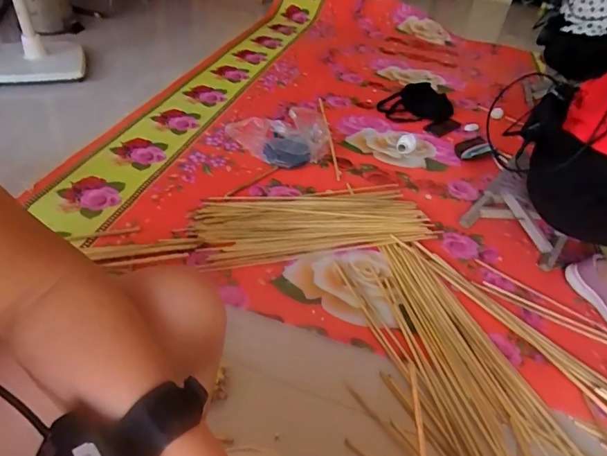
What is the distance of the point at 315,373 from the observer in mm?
844

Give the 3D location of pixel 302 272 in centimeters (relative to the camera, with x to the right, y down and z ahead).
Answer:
(-0.2, 10.6, 105.5)

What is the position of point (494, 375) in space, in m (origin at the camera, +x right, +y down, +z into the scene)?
(0.385, 0.296, 0.881)

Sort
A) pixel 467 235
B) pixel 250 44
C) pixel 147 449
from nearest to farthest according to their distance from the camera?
pixel 147 449 → pixel 467 235 → pixel 250 44

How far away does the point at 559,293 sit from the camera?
1.092 m

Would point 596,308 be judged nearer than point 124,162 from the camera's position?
Yes

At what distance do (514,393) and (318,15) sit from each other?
2309mm

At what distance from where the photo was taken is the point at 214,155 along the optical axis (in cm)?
141.3

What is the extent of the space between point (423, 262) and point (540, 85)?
1.351 metres

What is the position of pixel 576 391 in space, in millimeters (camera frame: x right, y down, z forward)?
(562, 337, 902)

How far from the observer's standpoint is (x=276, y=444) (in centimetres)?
76.6

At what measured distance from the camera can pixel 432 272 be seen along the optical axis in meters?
1.107

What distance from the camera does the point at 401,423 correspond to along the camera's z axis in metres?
0.816

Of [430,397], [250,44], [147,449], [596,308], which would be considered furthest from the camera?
[250,44]

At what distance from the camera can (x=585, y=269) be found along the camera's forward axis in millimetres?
1052

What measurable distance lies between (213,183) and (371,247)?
1.665ft

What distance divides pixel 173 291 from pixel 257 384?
48.2 centimetres

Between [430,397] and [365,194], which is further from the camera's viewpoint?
[365,194]

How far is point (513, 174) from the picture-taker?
3.782ft

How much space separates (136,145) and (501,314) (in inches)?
44.99

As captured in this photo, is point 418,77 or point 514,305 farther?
point 418,77

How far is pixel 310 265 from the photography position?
106.7 centimetres

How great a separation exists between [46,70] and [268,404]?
1.525 meters
